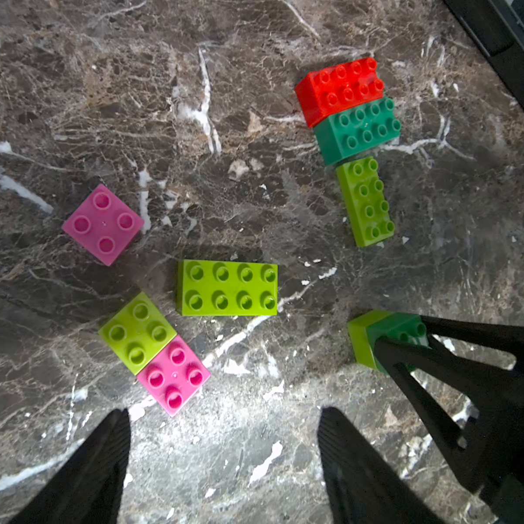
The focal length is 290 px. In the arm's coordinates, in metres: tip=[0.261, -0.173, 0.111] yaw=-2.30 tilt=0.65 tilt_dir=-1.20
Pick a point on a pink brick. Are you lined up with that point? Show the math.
Pink brick: pixel (102, 224)
Going straight down, the gripper lands at: (175, 364)
Offset right in the picture ≈ -0.041 m
Offset up in the picture ≈ 0.073 m
Picture right, in the arm's axes = (cos(yaw), sin(yaw)) = (cos(-2.30), sin(-2.30)) = (-0.666, -0.746)
Picture up, in the arm's axes = (-sin(yaw), cos(yaw)) = (0.746, -0.666)
Move = offset right · picture right + offset up · picture up = -0.041 · (-0.666, -0.746) + 0.073 · (0.746, -0.666) = (0.082, -0.018) m
New position = tip + move = (0.261, -0.173) + (0.082, -0.018) = (0.343, -0.191) m
Distance to move = √(0.082² + (-0.018)²) = 0.084 m
Lined up (within 0.02 m)? 0.084 ≥ 0.02, so no
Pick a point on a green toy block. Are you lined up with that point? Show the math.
Green toy block: pixel (219, 288)
Going straight down, the gripper lands at: (175, 364)
Offset right in the picture ≈ 0.026 m
Offset up in the picture ≈ 0.040 m
Picture right, in the arm's axes = (cos(yaw), sin(yaw)) = (cos(-2.30), sin(-2.30)) = (-0.666, -0.746)
Picture up, in the arm's axes = (-sin(yaw), cos(yaw)) = (0.746, -0.666)
Move = offset right · picture right + offset up · picture up = 0.026 · (-0.666, -0.746) + 0.040 · (0.746, -0.666) = (0.013, -0.046) m
New position = tip + move = (0.261, -0.173) + (0.013, -0.046) = (0.274, -0.219) m
Distance to move = √(0.013² + (-0.046)²) = 0.048 m
Lined up (within 0.02 m)? 0.048 ≥ 0.02, so no
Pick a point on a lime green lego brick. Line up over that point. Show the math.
Lime green lego brick: pixel (362, 186)
Going straight down, the gripper lands at: (175, 364)
Offset right in the picture ≈ 0.148 m
Offset up in the picture ≈ 0.113 m
Picture right, in the arm's axes = (cos(yaw), sin(yaw)) = (cos(-2.30), sin(-2.30)) = (-0.666, -0.746)
Picture up, in the arm's axes = (-sin(yaw), cos(yaw)) = (0.746, -0.666)
Move = offset right · picture right + offset up · picture up = 0.148 · (-0.666, -0.746) + 0.113 · (0.746, -0.666) = (-0.014, -0.186) m
New position = tip + move = (0.261, -0.173) + (-0.014, -0.186) = (0.247, -0.359) m
Distance to move = √((-0.014)² + (-0.186)²) = 0.187 m
Lined up to begin with (within 0.02 m)? 0.187 ≥ 0.02, so no
